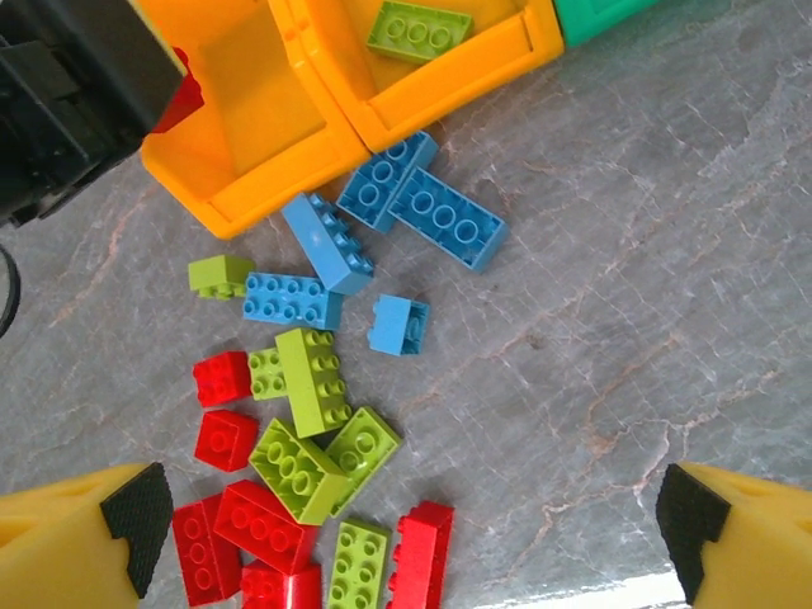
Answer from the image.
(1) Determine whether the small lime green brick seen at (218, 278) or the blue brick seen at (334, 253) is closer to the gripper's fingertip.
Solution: The blue brick
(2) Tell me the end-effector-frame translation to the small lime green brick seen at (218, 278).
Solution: 0.127 m left; 0.057 m down; 0.231 m forward
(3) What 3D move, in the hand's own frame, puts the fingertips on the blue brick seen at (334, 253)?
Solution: 0.046 m left; 0.031 m down; 0.208 m forward
